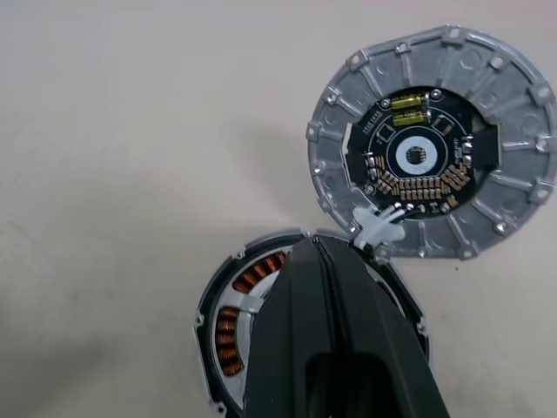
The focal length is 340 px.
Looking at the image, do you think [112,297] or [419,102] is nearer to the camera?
[419,102]

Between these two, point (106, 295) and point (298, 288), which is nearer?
point (298, 288)

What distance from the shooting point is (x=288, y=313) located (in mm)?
67

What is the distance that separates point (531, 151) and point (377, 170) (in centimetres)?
5.3

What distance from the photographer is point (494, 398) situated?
0.14 meters

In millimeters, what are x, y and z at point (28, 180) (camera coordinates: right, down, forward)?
(-157, -19, 214)

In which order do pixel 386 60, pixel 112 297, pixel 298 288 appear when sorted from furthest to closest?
pixel 112 297 → pixel 386 60 → pixel 298 288

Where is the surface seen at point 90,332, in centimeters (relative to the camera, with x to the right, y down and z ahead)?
(-8.6, 5.6, 15.6)

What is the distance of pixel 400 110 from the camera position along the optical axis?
13.1cm

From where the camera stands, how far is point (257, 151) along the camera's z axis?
0.23 meters

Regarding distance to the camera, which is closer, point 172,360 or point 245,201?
point 172,360

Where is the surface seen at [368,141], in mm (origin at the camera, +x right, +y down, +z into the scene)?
(39, -29, 142)

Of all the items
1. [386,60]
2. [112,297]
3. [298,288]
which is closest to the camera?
[298,288]

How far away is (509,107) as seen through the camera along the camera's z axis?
112mm

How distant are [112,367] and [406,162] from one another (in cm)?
15.2

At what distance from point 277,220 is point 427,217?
0.08m

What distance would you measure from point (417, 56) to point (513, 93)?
0.03 metres

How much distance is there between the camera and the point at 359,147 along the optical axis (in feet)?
0.47

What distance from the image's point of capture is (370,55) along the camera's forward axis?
125 mm

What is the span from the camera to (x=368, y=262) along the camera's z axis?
0.15 metres

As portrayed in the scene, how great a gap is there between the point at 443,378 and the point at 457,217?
2.78 inches

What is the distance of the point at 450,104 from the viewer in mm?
123

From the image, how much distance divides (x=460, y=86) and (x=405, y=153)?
0.101ft
